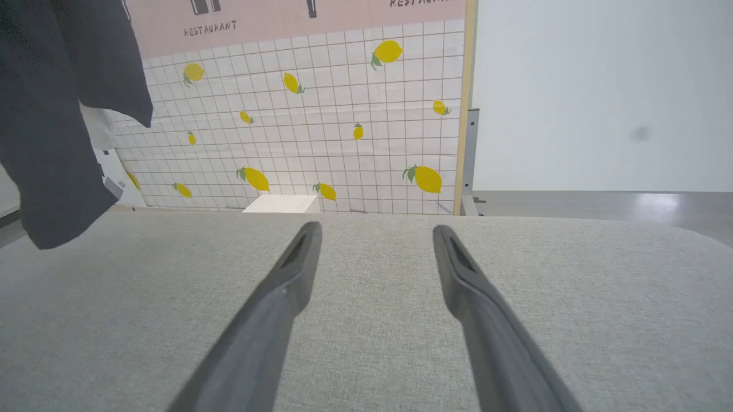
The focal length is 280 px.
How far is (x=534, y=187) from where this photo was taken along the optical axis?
1004mm

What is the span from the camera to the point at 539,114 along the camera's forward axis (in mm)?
887

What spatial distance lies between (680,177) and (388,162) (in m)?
0.968

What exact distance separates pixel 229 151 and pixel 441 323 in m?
0.945

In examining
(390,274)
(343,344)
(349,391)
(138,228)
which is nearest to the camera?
(349,391)

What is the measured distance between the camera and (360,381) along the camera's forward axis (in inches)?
7.47

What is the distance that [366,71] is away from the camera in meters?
0.757

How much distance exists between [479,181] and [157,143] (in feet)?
3.855

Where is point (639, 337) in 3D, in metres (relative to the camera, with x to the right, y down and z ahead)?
(0.203, 0.100, 0.202)

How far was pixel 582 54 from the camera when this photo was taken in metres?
0.788

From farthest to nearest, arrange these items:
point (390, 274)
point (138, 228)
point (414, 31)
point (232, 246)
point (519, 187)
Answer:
point (519, 187), point (414, 31), point (138, 228), point (232, 246), point (390, 274)

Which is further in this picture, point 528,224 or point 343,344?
point 528,224

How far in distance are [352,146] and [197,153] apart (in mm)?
571

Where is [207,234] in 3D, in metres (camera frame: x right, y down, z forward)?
(-0.218, 0.041, 0.382)

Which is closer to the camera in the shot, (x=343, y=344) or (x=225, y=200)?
(x=343, y=344)

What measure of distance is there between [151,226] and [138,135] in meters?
0.815

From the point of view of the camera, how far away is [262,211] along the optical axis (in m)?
0.909

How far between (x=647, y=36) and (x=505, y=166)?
1.653 ft

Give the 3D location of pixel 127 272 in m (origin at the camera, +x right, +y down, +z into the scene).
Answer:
(-0.276, 0.078, 0.316)

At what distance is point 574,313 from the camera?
22.5 centimetres

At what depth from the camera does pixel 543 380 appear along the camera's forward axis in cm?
5.6

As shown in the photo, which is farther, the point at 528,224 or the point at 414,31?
the point at 414,31

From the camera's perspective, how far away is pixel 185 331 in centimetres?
23.5
